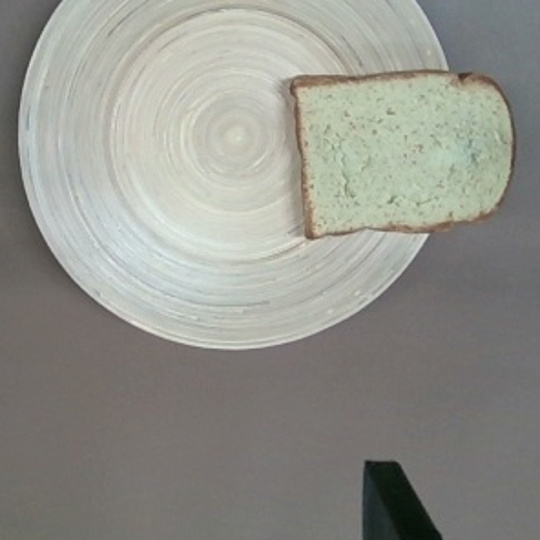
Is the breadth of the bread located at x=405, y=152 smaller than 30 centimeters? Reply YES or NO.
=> YES.
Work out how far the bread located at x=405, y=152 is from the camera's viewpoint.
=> 48.0 centimeters.
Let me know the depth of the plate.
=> 51.3 centimeters.
